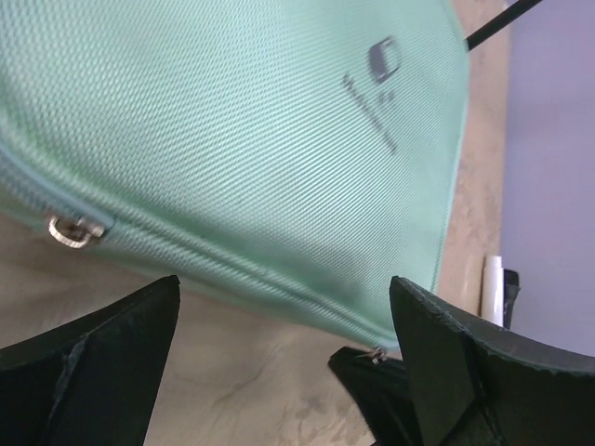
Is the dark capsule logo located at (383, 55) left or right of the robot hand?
right
